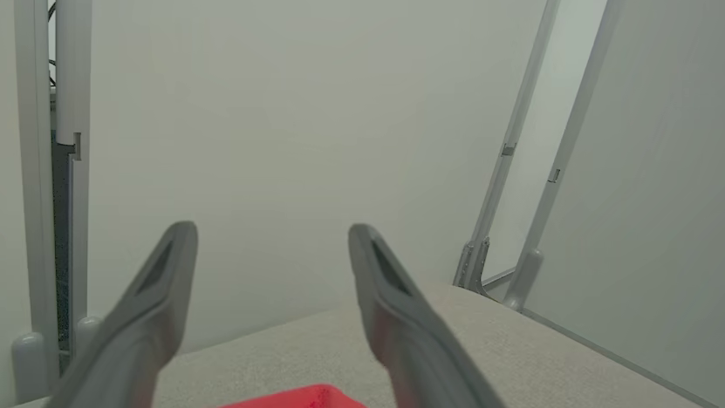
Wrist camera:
When the surface at (84, 221) and the surface at (246, 89) are compared by distance to the camera, the closer is the surface at (84, 221).
Measured from the camera, the farther of the surface at (153, 77) and the surface at (690, 315) is the surface at (690, 315).
Comparing the surface at (531, 193) with the surface at (497, 350), the object at greater depth is the surface at (531, 193).
The surface at (198, 184) appears at a camera distance of 58 centimeters.
